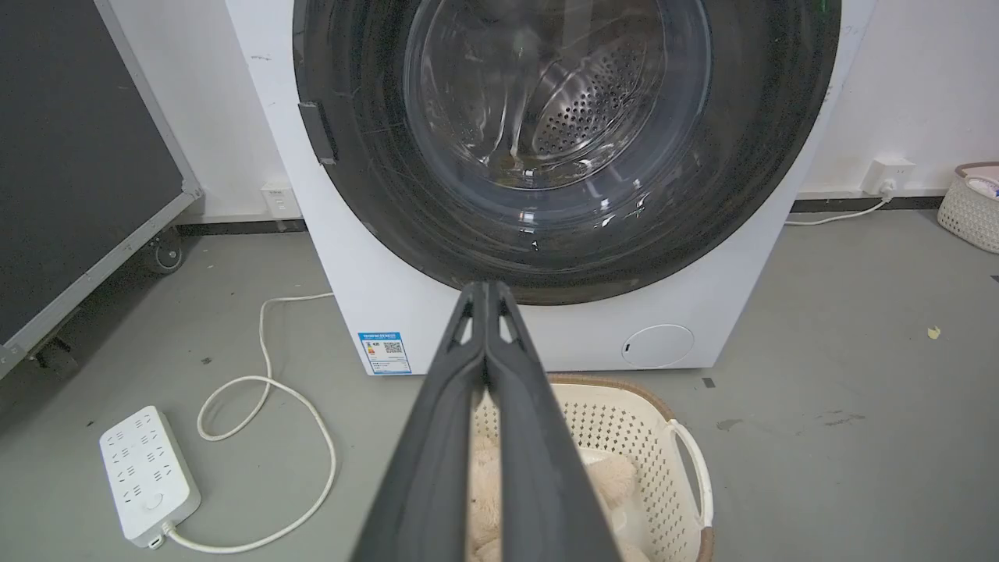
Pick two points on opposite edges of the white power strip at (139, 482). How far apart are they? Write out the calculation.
True size ≈ 10.8 cm
Edge pixels: (113, 494), (185, 462)
Apparent size = √((185 - 113)² + (494 - 462)²) = 79 px
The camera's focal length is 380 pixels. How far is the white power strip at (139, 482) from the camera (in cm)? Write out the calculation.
Distance from the camera = focal length × true size / apparent size = 380 × 10.8 / 79 = 51.9 cm
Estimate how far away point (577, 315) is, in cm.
57.1
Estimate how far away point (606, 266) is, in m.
0.457
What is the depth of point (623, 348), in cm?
61.7
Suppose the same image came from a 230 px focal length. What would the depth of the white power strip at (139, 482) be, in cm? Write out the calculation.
Distance from the camera = focal length × true size / apparent size = 230 × 10.8 / 79 = 31.4 cm
